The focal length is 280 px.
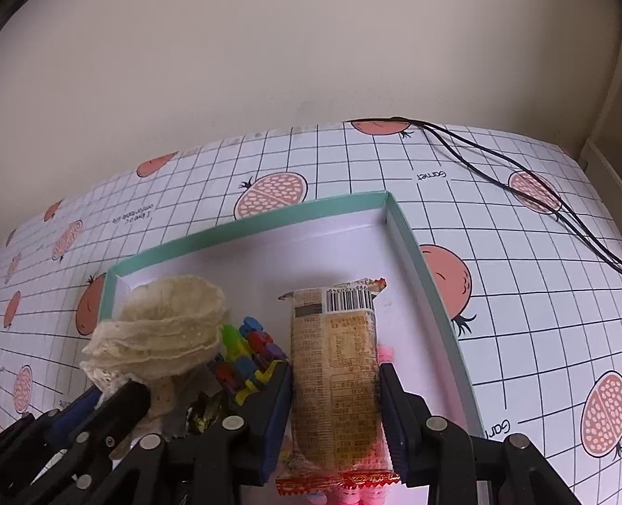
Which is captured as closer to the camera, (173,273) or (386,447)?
(386,447)

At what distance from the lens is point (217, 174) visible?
0.946 feet

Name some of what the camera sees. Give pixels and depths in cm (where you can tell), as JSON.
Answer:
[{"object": "cream lace cloth", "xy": [164, 335]}, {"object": "tan snack packet", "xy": [334, 375], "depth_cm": 10.5}, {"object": "multicoloured toy", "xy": [248, 353], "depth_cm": 13.0}, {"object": "tablecloth", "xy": [533, 293], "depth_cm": 16.0}]

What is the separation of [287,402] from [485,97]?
41.6cm

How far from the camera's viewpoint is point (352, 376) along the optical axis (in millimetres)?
104

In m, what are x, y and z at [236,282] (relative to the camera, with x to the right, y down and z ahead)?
(-0.054, 0.021, 0.198)

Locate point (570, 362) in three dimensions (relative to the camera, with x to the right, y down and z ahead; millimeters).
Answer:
(182, 68, 124)

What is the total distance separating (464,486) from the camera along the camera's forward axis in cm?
4.1

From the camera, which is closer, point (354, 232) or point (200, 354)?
point (200, 354)

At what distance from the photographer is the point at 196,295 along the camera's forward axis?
14.9 cm

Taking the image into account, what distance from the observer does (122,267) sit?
19.8 centimetres

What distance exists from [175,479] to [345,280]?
15.3cm

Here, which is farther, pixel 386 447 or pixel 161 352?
pixel 161 352

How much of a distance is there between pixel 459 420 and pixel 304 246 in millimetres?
154

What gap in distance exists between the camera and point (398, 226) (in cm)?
18.4

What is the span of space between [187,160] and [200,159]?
0.023m

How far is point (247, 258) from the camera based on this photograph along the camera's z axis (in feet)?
0.684

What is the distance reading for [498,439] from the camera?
111 mm
